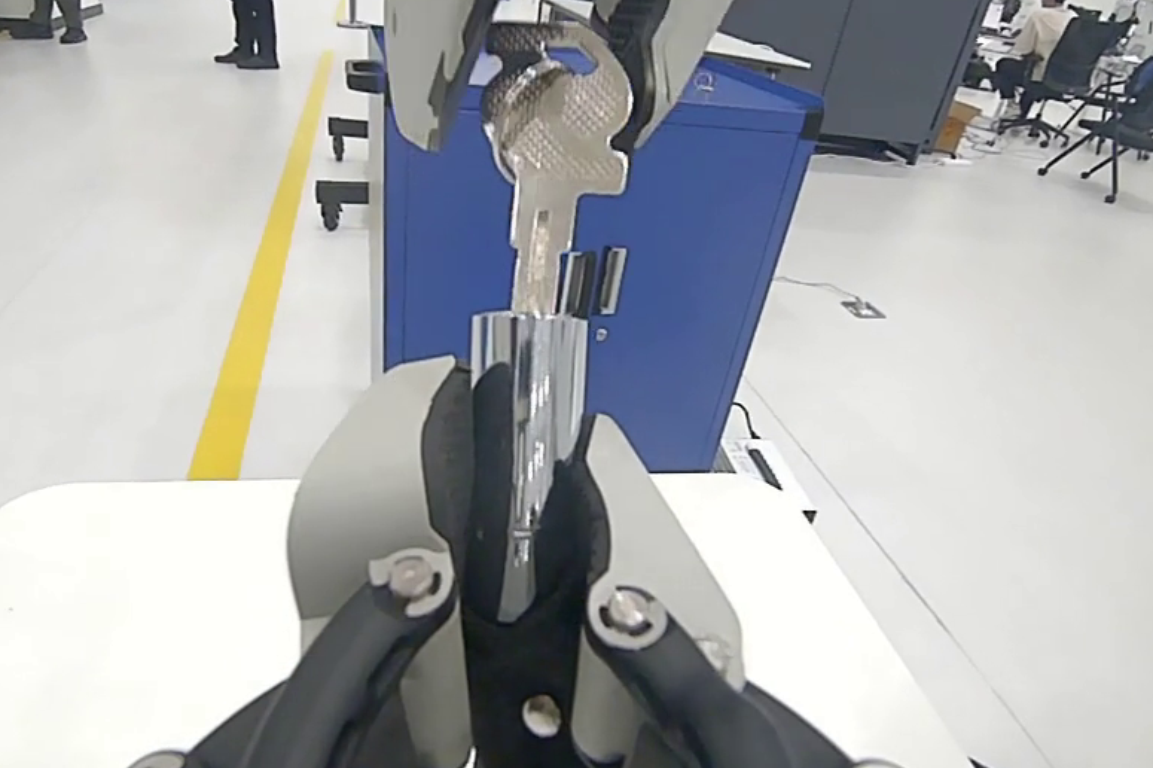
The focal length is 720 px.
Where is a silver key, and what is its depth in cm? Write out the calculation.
Location: (552, 121)
Endpoints: (500, 168), (627, 168)
Size in pixels = 627 - 500 = 127 px
Actual size ≈ 2.1 cm
Depth = focal length * actual size / size in pixels = 720 * 2.1 / 127 = 11.9 cm
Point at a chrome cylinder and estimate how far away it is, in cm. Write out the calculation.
Location: (539, 354)
Endpoints: (519, 616), (530, 314)
Size in pixels = sqrt((530 - 519)^2 + (616 - 314)^2) = 302 px
Actual size ≈ 4.6 cm
Depth = focal length * actual size / size in pixels = 720 * 4.6 / 302 = 11.0 cm
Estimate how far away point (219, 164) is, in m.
2.920
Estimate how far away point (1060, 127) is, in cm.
492.3
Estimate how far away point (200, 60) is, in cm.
451.7
